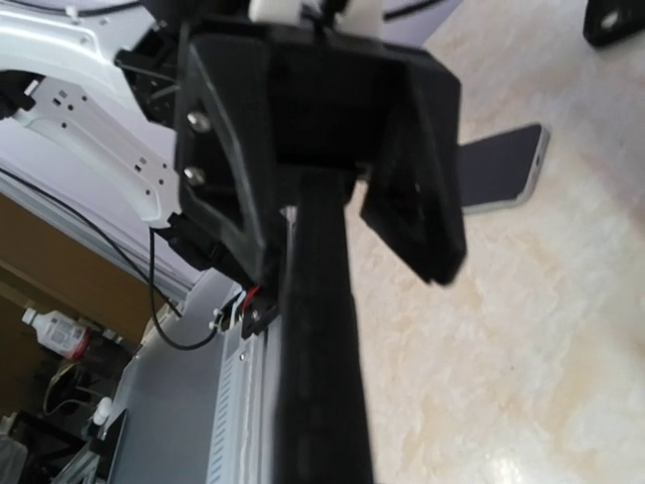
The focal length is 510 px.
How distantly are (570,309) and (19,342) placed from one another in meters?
5.344

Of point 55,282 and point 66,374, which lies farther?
point 66,374

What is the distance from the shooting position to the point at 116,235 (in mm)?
845

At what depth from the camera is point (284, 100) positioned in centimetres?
17.8

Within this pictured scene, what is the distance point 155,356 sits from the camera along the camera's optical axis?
852mm

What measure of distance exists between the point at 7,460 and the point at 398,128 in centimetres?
296.3

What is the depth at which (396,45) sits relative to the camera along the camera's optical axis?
0.195 metres

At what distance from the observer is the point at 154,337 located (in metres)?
0.926

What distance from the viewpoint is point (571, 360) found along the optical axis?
9.32 inches

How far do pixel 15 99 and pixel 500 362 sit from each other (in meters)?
0.441

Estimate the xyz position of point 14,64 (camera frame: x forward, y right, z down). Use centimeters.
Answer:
(34.9, -23.3, -13.7)

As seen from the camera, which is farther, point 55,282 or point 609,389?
point 55,282

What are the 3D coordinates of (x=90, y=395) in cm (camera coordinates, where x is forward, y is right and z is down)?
(302.9, -144.1, 97.2)

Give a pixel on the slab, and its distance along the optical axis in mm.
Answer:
(318, 334), 74 mm

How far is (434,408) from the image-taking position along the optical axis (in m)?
0.294

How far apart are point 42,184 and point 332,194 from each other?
2.648 feet

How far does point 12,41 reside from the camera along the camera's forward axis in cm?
32.6
